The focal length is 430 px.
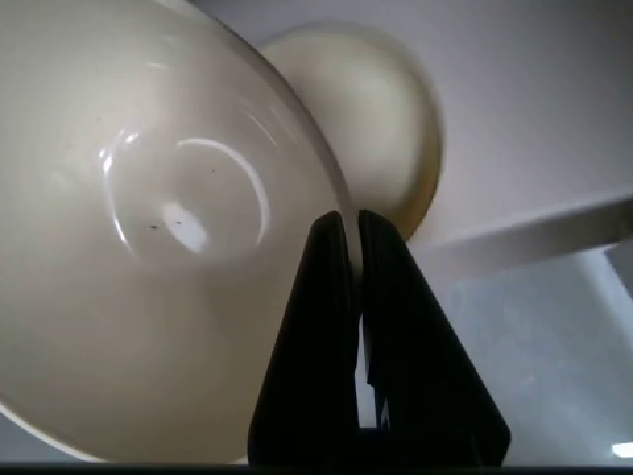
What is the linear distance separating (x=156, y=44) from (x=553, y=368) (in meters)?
0.575

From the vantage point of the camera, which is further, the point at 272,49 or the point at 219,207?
the point at 272,49

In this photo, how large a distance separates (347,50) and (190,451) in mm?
203

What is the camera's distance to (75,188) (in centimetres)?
16.7

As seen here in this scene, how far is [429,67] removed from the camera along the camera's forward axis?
213 millimetres

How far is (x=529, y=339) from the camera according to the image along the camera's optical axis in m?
0.550

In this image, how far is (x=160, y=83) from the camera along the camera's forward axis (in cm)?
14.7

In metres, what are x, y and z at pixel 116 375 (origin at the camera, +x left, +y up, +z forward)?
(0.075, -0.052, 0.162)

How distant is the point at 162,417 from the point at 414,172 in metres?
0.152

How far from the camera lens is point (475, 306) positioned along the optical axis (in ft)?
1.903

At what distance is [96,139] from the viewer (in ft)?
0.530

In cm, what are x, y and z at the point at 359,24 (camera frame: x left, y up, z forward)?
(-2.3, 11.6, 23.3)

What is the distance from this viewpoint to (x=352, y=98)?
22.7cm

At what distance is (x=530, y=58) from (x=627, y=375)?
1.572 ft

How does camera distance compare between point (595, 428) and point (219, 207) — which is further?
point (595, 428)

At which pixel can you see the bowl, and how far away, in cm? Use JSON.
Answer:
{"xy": [111, 251], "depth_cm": 17.4}

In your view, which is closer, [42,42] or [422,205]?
[42,42]

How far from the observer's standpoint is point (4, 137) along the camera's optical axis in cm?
14.8
